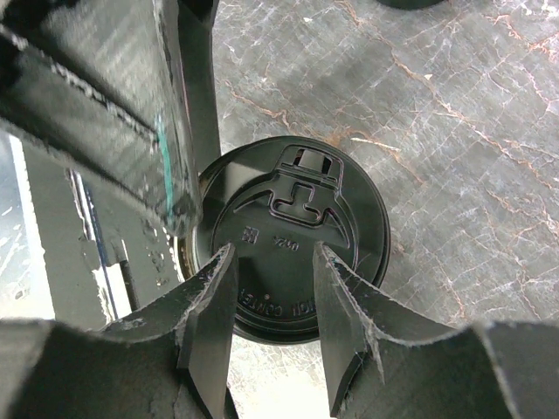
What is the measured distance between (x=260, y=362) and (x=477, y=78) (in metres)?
0.238

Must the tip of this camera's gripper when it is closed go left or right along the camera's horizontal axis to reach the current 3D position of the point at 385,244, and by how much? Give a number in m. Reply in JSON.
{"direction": "right", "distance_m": 0.046}

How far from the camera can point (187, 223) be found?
0.136 metres

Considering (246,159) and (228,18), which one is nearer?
(246,159)

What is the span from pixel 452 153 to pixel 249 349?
187 millimetres

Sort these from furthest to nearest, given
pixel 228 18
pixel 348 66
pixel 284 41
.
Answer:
pixel 228 18, pixel 284 41, pixel 348 66

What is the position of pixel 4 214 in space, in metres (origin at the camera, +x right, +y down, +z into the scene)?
(-0.251, 0.004, 0.341)

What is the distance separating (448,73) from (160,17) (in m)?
0.215

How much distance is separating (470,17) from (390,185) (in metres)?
0.131

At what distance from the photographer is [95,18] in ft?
0.350

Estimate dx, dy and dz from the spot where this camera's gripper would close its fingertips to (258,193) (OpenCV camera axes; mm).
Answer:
(-7, -24, 11)

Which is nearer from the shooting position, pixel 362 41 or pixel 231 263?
pixel 231 263

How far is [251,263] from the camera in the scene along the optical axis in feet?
0.507

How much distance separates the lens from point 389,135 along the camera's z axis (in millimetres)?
258

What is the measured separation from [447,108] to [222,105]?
16.7cm

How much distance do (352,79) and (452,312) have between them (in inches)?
6.75

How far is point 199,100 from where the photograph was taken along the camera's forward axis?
20.5 centimetres

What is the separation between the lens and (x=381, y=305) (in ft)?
0.282

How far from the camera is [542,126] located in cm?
23.2

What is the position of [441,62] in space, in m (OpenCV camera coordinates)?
(0.112, -0.101, 0.259)

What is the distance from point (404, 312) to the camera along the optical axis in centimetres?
8.2

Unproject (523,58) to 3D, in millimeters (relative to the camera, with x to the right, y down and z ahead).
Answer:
(159, -98, 244)

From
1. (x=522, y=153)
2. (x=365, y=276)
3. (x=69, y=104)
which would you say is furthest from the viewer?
(x=522, y=153)

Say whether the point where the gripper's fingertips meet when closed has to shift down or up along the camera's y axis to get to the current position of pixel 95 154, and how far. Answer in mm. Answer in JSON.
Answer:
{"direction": "up", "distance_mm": 35}

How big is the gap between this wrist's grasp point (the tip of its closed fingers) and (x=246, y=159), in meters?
0.043

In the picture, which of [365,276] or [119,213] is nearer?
[365,276]

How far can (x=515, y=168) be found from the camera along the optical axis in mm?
231
